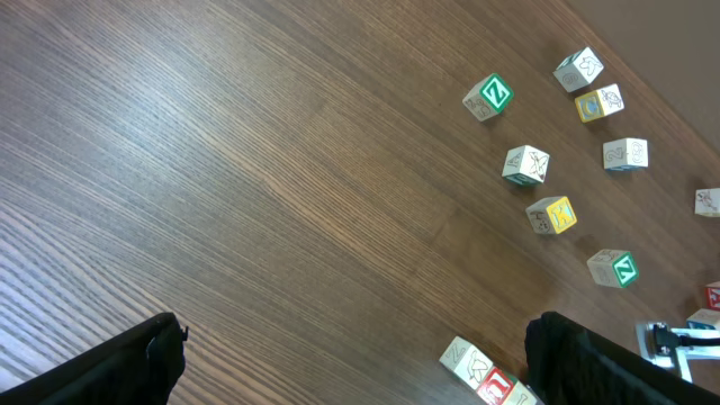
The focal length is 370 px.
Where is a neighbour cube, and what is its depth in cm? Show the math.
Position in the image: (581, 66)
Endpoints: (568, 57), (589, 83)
Apparent size = √((589 - 568)² + (83 - 57)²) = 33 px
True size ≈ 3.6 cm
Distance from the camera = focal length × true size / apparent size = 370 × 3.6 / 33 = 40.4 cm
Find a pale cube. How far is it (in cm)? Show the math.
Position in the image: (525, 161)
Endpoints: (507, 160), (545, 171)
Apparent size = √((545 - 507)² + (171 - 160)²) = 40 px
True size ≈ 3.8 cm
Distance from the camera = focal length × true size / apparent size = 370 × 3.8 / 40 = 35.1 cm
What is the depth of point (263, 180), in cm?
31.9
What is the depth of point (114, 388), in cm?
7.1
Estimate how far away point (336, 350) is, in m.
0.326
